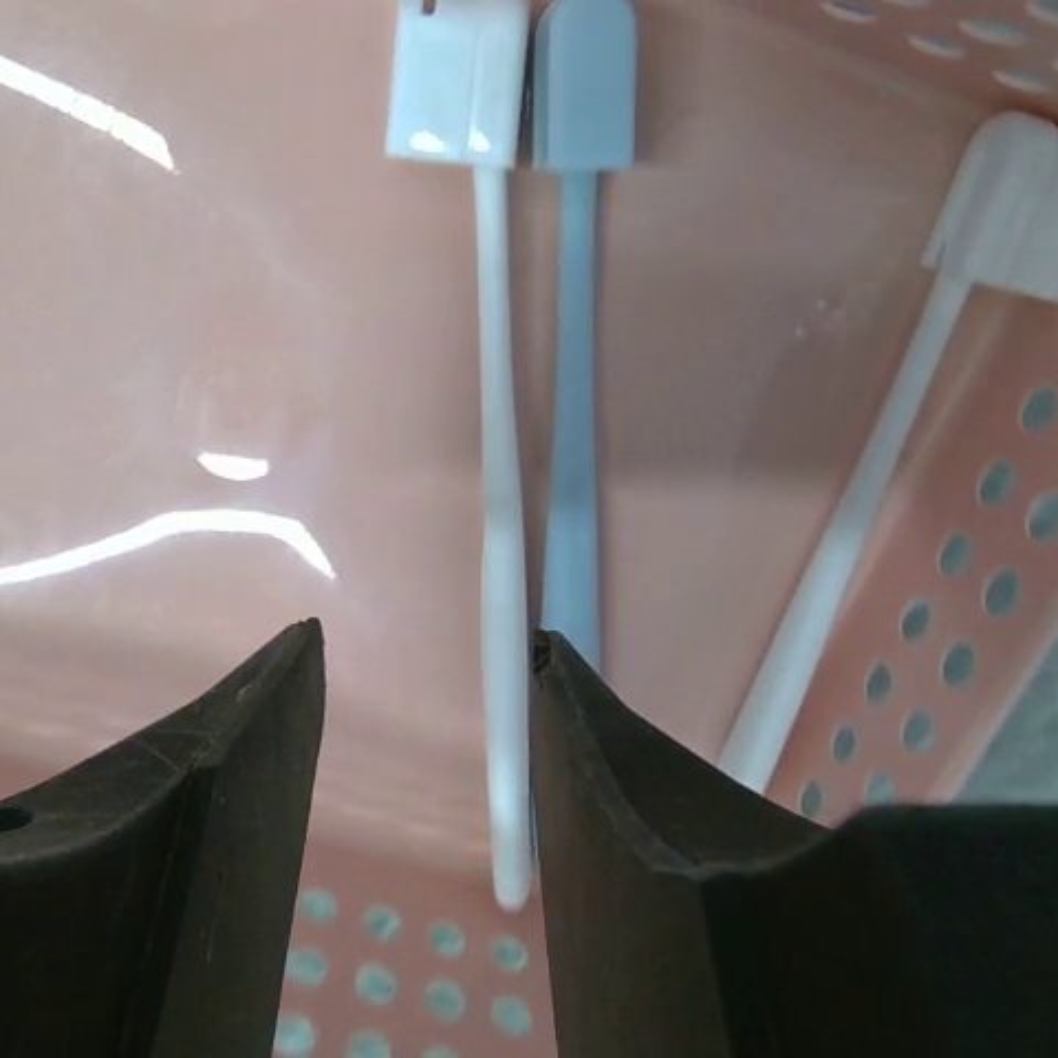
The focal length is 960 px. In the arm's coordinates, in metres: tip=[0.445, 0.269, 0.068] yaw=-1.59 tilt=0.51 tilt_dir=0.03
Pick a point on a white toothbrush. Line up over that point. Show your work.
White toothbrush: pixel (505, 488)
Where the gripper would land: (438, 525)
Error right in the image ≈ 0.014 m
Error up in the image ≈ 0.009 m
Image right, in the arm's axes = (cos(yaw), sin(yaw)) = (cos(-1.59), sin(-1.59)) = (-0.019, -1.000)
Image up, in the arm's axes = (-sin(yaw), cos(yaw)) = (1.000, -0.019)
Move = error right * image right + error up * image up = 0.014 * (-0.019, -1.000) + 0.009 * (1.000, -0.019) = (0.009, -0.014) m
Goal = tip + move = (0.445, 0.269) + (0.009, -0.014) = (0.454, 0.255) m
Length of the move = sqrt(0.009^2 + (-0.014)^2) = 0.017 m
Lined up before moving (within 0.02 m)? 0.017 < 0.02, so yes
